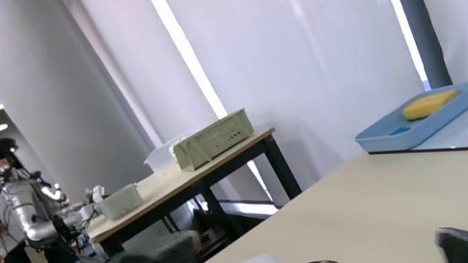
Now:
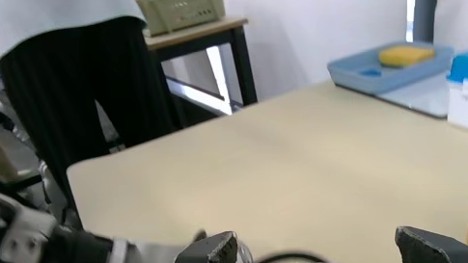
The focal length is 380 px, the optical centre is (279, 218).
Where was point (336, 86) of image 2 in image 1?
[370, 154]
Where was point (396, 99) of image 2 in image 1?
[435, 146]
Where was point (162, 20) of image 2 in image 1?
[201, 153]
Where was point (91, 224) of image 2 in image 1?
out of view
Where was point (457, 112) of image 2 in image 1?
out of view
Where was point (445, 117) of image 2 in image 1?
out of view
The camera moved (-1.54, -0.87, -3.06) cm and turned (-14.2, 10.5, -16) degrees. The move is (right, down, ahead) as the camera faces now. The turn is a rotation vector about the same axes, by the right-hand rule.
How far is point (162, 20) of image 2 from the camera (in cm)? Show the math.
Same point in image 1: (201, 153)
Lens distortion: small
Corrected for the turn = (201, 153) rotated by (14.2, -10.5, 16) degrees = (154, 11)
Parallax in y = 11 - 20 = -9 px, too small to triangulate
Depth ≈ 133.0 cm
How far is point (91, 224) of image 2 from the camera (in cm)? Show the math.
Same point in image 1: out of view, so can't triangulate
Depth ≈ 50.8 cm
